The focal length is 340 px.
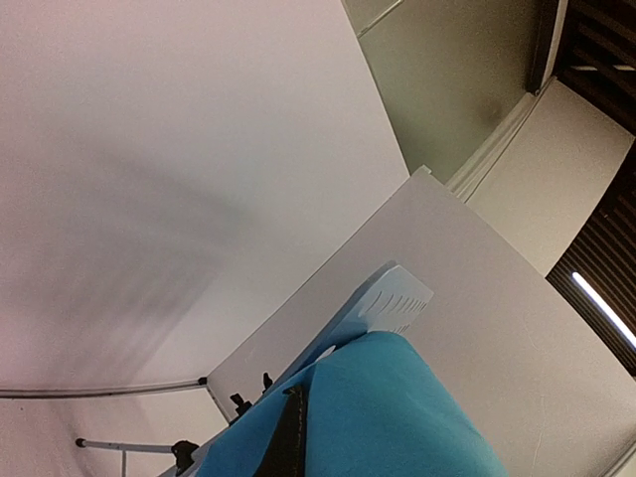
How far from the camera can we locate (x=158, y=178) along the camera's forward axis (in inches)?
16.84

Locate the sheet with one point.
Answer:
(397, 417)

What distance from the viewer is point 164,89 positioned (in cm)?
34.6

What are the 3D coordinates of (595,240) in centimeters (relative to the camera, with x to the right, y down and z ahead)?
(252.2, 7.2, 222.6)

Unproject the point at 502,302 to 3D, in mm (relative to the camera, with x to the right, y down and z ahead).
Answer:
(494, 178, 754)

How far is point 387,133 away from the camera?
2.355ft

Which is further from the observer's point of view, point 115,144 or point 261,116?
point 261,116

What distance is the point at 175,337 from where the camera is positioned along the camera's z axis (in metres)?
0.731

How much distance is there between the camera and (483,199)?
4.143 ft

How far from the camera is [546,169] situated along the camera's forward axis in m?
1.181

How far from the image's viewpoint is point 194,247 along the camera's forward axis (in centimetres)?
57.2

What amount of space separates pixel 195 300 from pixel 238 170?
1.052 feet

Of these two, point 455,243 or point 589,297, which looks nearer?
point 455,243

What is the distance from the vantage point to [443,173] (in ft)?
4.140

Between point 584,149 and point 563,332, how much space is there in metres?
0.966

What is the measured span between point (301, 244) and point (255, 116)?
40.4cm

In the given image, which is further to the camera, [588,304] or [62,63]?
[588,304]

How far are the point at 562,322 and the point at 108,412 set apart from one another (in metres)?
1.134
